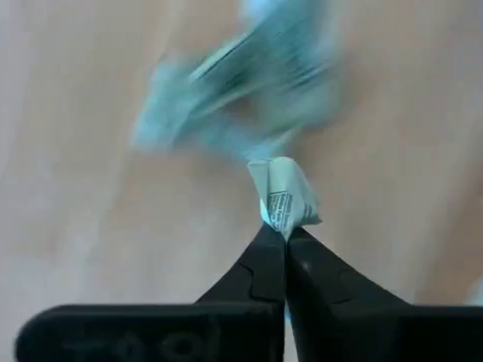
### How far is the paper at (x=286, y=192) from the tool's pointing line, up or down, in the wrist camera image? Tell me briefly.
Just 1.8 centimetres up.

